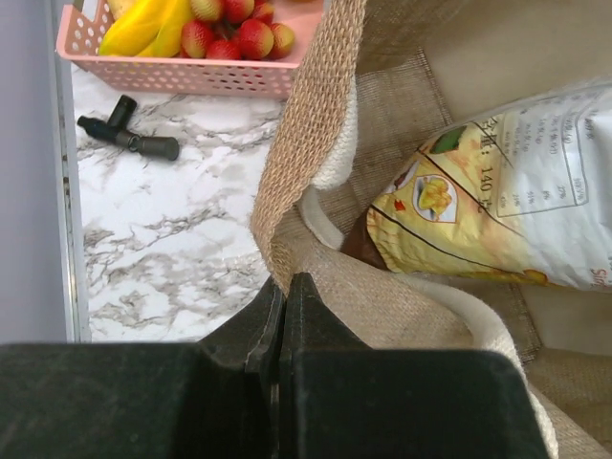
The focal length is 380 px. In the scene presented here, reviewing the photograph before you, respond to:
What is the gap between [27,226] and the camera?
1.494 ft

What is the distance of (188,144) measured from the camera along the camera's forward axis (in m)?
0.460

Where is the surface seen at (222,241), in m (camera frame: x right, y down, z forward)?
(-0.101, 0.009, 0.438)

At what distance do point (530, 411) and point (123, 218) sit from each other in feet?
1.611

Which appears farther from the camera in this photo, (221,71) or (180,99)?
(180,99)

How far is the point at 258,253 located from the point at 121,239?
0.171m

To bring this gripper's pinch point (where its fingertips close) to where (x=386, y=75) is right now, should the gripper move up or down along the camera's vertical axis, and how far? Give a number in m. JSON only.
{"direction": "up", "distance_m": 0.127}

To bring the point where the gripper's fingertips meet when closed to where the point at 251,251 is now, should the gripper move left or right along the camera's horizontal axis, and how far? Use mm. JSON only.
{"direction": "left", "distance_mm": 59}

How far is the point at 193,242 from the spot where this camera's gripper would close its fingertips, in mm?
319

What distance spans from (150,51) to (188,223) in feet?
0.688

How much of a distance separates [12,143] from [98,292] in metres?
0.214

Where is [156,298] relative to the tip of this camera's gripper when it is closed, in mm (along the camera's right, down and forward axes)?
(-172, 57, 287)

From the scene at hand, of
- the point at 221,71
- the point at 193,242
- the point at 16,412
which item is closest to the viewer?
the point at 16,412

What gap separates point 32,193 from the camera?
0.472 metres

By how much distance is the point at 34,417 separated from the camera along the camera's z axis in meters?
0.030

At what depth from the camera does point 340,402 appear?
3.0 cm

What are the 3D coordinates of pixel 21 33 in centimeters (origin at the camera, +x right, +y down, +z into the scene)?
(-38.9, -27.1, 50.4)

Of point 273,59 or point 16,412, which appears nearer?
point 16,412

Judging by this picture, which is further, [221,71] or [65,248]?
[65,248]

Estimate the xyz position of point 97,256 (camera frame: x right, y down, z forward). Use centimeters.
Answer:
(-25.7, 2.8, 45.2)

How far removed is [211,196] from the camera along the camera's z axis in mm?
447

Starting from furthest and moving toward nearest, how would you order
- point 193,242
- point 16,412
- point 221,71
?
1. point 193,242
2. point 221,71
3. point 16,412

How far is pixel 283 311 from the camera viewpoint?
0.103m

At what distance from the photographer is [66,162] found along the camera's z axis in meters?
0.500

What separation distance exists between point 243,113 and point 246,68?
0.255ft

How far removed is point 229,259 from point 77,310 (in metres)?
0.202

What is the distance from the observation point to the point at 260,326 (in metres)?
0.090
